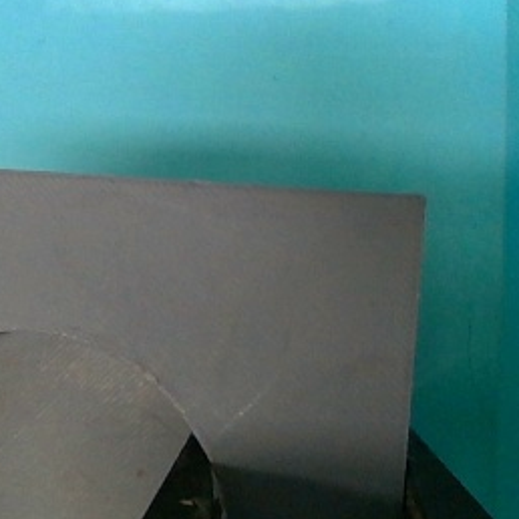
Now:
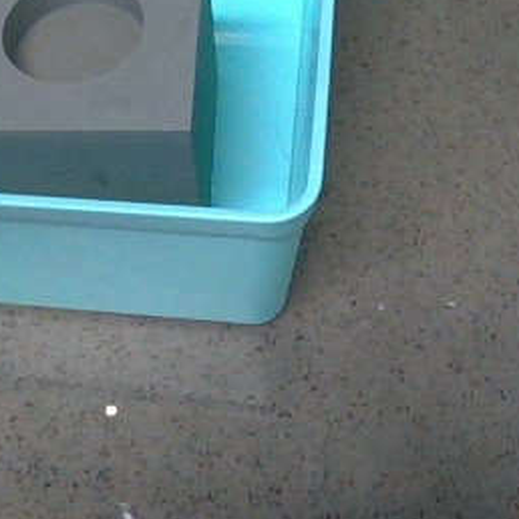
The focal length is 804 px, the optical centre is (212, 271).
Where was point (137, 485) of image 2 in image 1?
out of view
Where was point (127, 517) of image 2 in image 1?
out of view
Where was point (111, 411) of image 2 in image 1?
out of view
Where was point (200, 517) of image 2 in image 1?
out of view
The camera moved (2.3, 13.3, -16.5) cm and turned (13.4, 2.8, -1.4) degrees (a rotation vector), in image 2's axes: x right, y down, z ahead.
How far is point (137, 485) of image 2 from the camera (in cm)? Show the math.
Same point in image 1: out of view, so can't triangulate
Estimated depth ≈ 28.9 cm
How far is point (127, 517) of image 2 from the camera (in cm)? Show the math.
Same point in image 1: out of view, so can't triangulate
Estimated depth ≈ 28.5 cm
